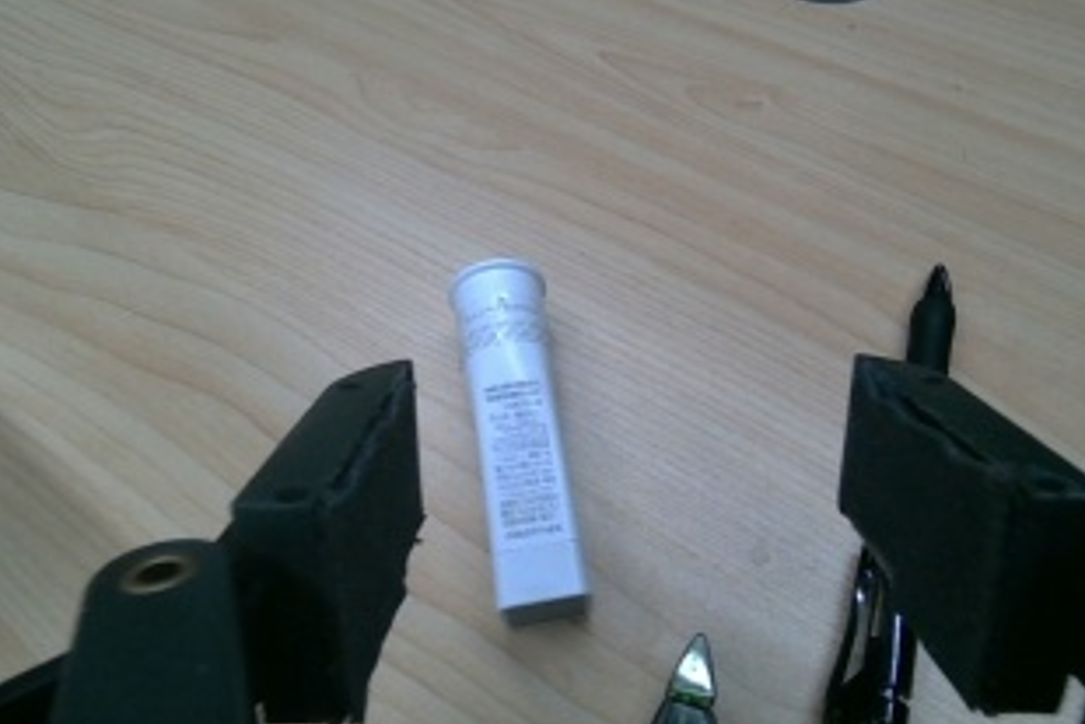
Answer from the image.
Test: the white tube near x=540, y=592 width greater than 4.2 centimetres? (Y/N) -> N
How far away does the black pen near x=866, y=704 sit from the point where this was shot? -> 15.6 centimetres
